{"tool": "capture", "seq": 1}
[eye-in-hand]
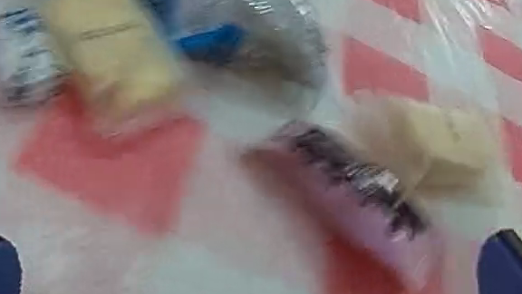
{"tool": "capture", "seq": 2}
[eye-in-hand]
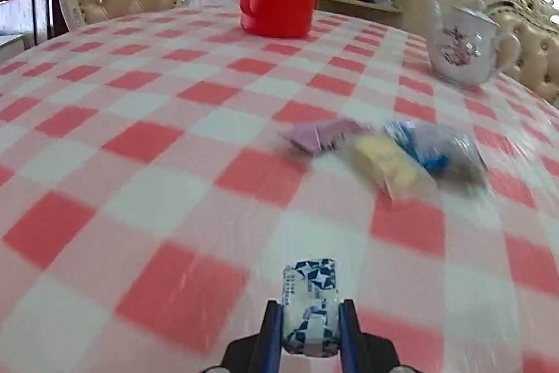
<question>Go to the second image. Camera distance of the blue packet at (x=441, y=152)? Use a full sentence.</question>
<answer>The range from the camera to the blue packet at (x=441, y=152) is 26.6 cm.</answer>
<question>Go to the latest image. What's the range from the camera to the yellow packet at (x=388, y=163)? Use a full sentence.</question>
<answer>The image puts the yellow packet at (x=388, y=163) at a depth of 25.5 cm.</answer>
